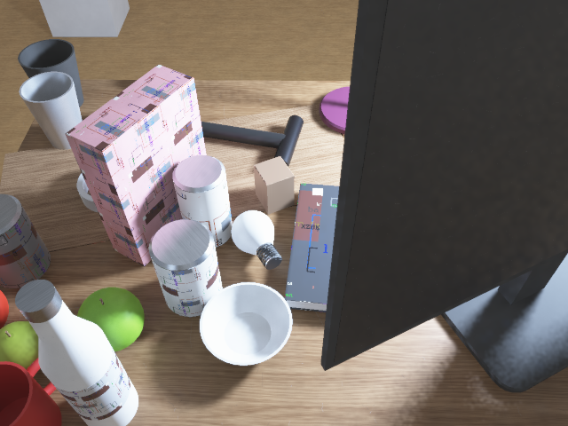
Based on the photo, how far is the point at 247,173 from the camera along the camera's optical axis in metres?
0.819

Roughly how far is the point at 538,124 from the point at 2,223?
0.571m

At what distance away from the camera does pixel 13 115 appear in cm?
214.6

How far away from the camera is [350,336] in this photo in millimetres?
457

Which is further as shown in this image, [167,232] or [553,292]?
[553,292]

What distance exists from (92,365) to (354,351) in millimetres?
238

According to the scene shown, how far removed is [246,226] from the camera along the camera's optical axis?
68.0cm

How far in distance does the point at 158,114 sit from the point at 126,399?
31.4cm

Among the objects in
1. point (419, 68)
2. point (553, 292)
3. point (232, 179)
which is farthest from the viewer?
point (232, 179)

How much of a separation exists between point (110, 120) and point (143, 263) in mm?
208

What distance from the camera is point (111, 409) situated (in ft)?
1.731

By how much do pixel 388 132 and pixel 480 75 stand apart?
6.0 cm

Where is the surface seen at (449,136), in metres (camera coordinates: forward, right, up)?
(0.310, 0.099, 0.046)

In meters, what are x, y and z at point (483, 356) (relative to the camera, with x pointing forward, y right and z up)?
(0.607, 0.232, -0.167)

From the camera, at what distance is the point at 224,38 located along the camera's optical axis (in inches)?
99.27

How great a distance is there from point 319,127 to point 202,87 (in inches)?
9.55

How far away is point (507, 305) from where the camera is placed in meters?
0.651

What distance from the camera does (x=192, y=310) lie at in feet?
2.094

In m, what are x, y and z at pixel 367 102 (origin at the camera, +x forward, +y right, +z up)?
(0.258, 0.042, 0.055)

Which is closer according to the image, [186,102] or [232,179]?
[186,102]

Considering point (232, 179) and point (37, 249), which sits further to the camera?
point (232, 179)

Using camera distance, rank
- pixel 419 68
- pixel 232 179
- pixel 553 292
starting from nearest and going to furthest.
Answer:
pixel 419 68, pixel 553 292, pixel 232 179

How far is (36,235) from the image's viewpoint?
66.8 cm
